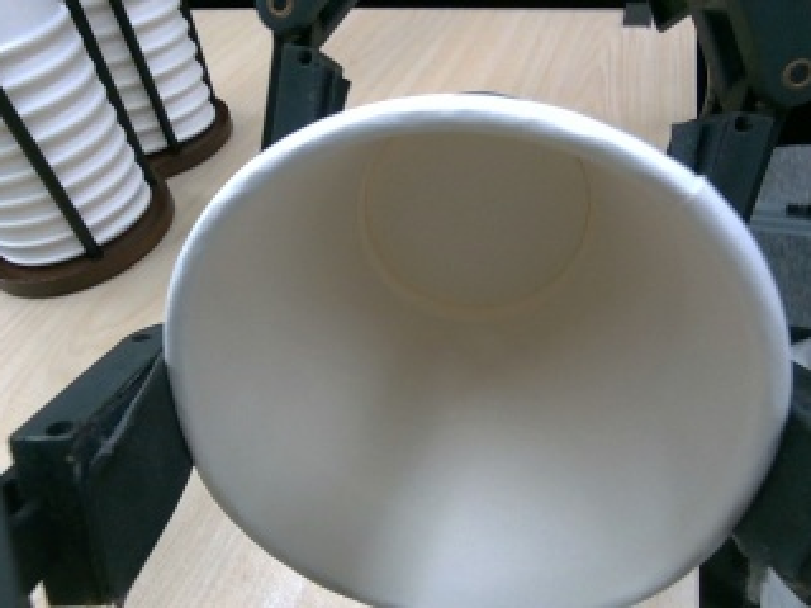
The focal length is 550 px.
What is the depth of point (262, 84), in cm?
43.3
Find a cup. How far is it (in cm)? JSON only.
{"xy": [480, 353], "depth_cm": 11.4}
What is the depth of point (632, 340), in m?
0.085
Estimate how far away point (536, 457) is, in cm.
9.4
